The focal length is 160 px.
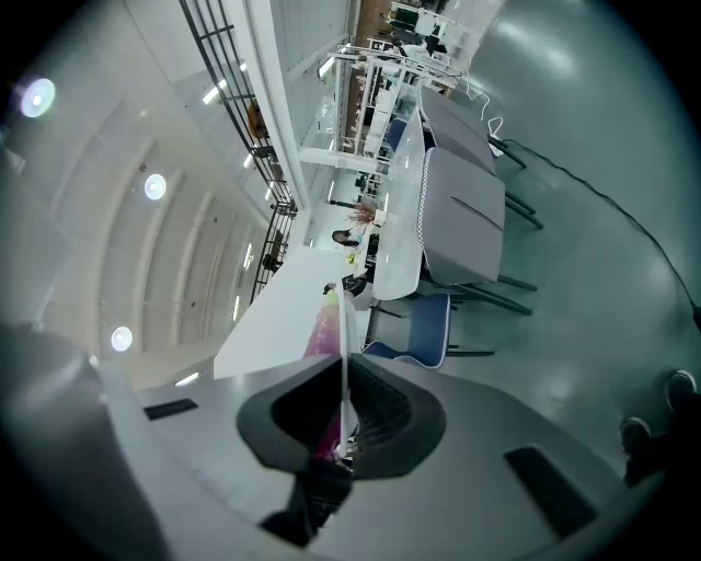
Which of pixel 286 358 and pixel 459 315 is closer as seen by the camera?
pixel 459 315

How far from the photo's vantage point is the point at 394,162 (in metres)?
1.18

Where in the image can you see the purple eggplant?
[325,328]

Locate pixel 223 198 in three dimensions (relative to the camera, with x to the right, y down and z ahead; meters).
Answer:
(-5.142, -3.226, 5.465)

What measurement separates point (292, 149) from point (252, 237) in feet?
22.00

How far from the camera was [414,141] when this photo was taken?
29.16 inches

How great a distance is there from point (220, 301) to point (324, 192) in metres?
7.10

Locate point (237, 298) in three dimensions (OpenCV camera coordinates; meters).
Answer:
(-5.848, 1.088, 7.640)

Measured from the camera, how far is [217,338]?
6527mm

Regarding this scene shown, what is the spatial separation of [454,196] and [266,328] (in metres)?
4.18

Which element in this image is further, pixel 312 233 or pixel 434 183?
pixel 312 233

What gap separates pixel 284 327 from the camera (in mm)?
3652

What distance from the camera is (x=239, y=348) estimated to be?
11.416 ft

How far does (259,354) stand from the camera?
11.500 ft

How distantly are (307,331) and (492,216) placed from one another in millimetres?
3857

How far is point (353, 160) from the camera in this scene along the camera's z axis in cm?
315.2

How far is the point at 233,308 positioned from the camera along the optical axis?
7.49 metres

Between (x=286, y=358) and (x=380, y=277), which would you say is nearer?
(x=380, y=277)
